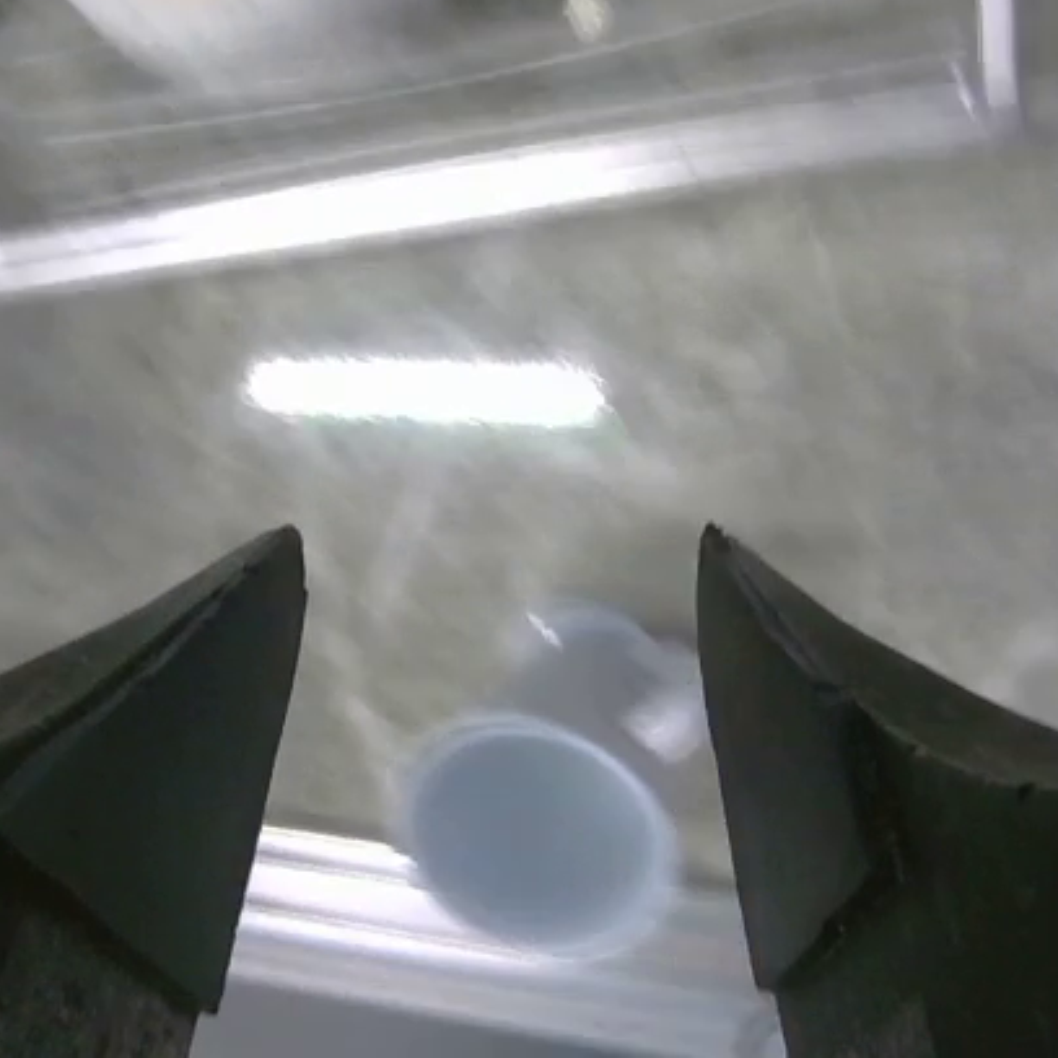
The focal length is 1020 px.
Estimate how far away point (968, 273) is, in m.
0.314
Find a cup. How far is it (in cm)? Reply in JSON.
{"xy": [538, 825], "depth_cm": 31.9}
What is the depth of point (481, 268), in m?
0.351
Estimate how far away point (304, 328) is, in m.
0.374
